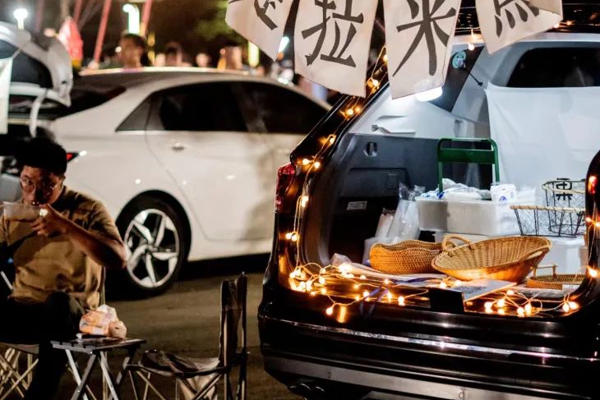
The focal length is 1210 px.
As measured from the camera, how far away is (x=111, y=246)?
5.43 metres

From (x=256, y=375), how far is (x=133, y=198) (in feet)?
7.88

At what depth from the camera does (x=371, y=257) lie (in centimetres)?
533

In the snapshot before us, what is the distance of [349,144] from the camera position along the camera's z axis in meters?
5.46

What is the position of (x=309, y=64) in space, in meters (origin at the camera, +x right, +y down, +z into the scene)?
(0.04, -0.57, 5.03)

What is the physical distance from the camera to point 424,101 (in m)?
6.40

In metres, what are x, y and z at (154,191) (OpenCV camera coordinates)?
(-1.05, -0.06, 8.71)

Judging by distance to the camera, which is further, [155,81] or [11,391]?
[155,81]

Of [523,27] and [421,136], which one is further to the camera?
[421,136]

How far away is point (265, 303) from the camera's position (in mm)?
4960

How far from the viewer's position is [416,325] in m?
4.43

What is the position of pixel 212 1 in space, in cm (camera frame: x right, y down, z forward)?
(-244, -553, 3349)

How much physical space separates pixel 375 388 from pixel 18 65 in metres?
4.88

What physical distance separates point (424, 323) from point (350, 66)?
1173 millimetres

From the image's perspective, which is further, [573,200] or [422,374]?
[573,200]

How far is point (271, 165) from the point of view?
31.1ft

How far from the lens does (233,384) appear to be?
20.5ft

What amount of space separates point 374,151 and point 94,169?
3.05m

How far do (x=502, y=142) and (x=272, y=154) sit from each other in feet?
9.70

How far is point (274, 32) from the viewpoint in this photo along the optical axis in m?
5.06

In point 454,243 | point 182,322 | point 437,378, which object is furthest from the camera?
point 182,322

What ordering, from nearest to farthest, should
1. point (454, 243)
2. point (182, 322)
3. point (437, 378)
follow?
point (437, 378) < point (454, 243) < point (182, 322)

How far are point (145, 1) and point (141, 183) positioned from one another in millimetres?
28410
